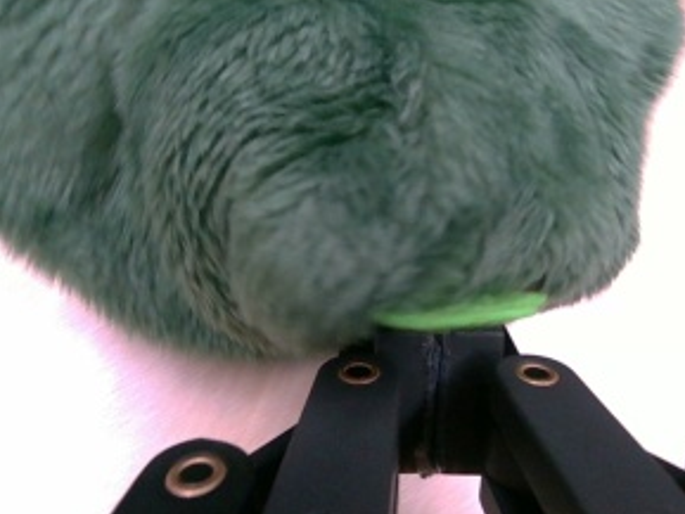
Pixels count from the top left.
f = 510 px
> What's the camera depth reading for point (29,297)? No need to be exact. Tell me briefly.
The camera is 5 in from point (29,297).
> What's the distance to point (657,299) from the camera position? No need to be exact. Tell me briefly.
Estimated at 5 in.
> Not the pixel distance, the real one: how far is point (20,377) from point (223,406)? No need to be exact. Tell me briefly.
Best guess: 2 in.
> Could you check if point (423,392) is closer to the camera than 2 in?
No.
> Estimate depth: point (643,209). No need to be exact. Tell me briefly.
It's roughly 5 in from the lens.
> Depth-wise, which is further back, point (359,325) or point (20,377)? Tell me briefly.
point (20,377)
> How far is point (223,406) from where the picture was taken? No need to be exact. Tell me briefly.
Approximately 4 in.
